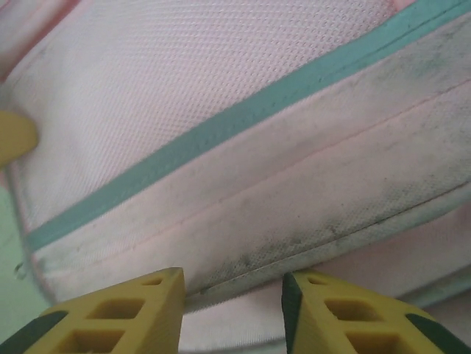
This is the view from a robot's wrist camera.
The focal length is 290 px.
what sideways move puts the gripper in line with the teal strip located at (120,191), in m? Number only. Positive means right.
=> -0.051
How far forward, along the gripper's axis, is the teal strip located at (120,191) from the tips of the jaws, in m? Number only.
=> 0.038
